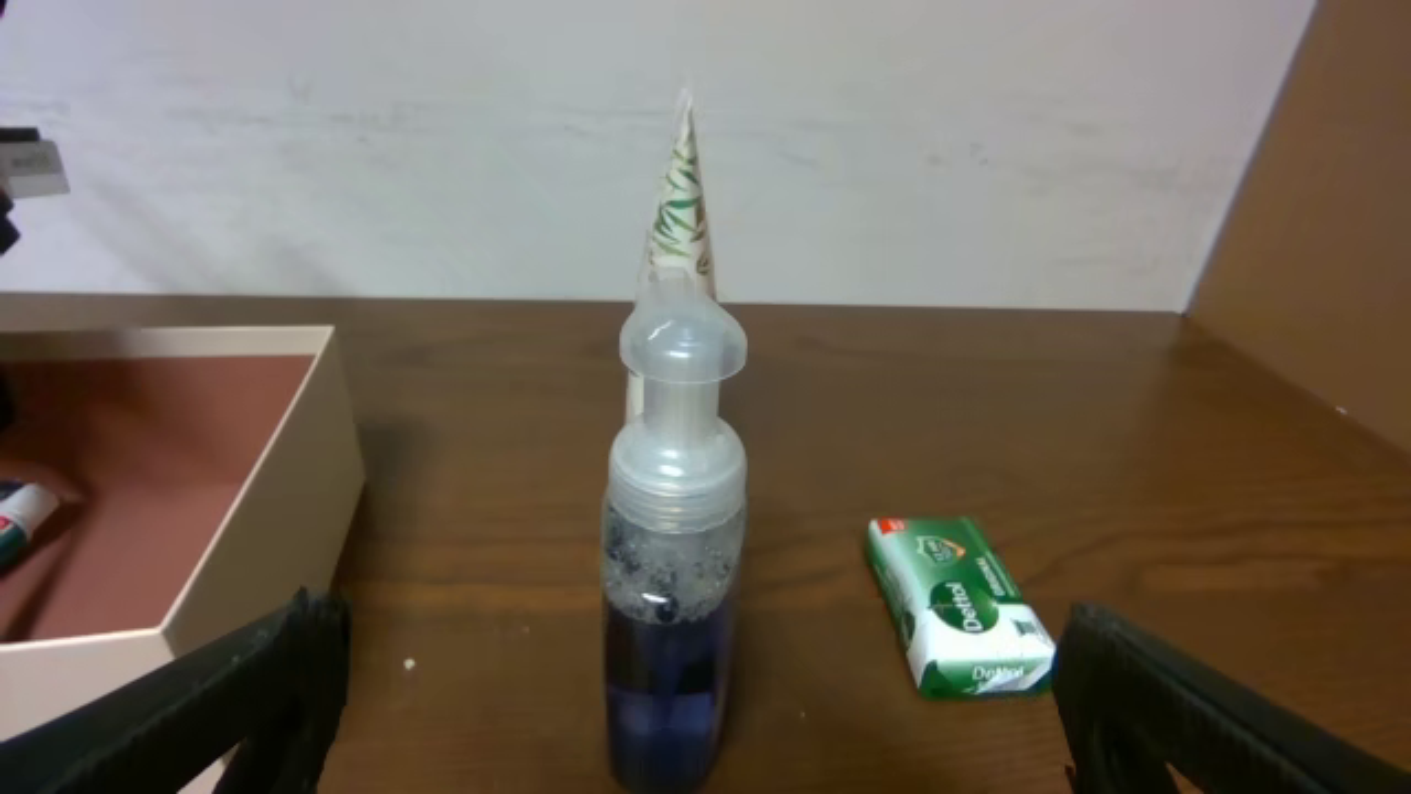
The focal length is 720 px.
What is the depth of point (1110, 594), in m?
0.35
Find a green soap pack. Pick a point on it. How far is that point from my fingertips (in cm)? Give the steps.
Where the fingertips would meet: at (697, 656), depth ≈ 9.5 cm
Green soap pack: at (977, 642), depth ≈ 28.1 cm
Ahead = object depth - fingertip depth = 28.1 - 9.5 = 18.6 cm
Right of the fingertips ≈ 11.0 cm
Down from the fingertips ≈ 6.3 cm
Distance = sqrt(ahead^2 + right^2 + down^2) = sqrt(18.6^2 + 11.0^2 + 6.3^2) = 22.5 cm
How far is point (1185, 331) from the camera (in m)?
0.64
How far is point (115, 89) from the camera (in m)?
0.49
